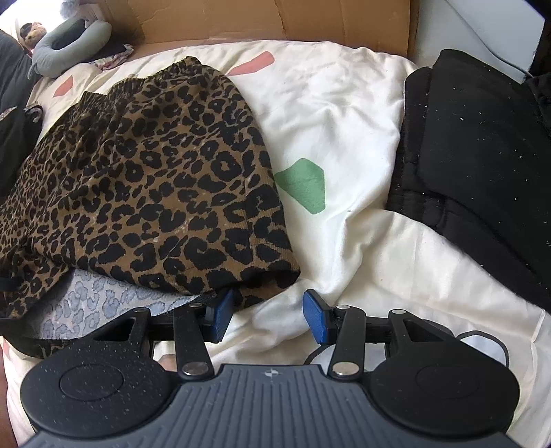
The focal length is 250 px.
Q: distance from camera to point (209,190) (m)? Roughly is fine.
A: about 0.22 metres
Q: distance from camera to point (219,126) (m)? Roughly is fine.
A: about 0.26 metres
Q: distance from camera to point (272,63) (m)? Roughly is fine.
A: about 0.32 metres
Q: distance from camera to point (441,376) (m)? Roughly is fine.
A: about 0.05 metres
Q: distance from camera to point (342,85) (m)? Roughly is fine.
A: about 0.27 metres
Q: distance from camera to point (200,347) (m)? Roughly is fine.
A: about 0.07 metres
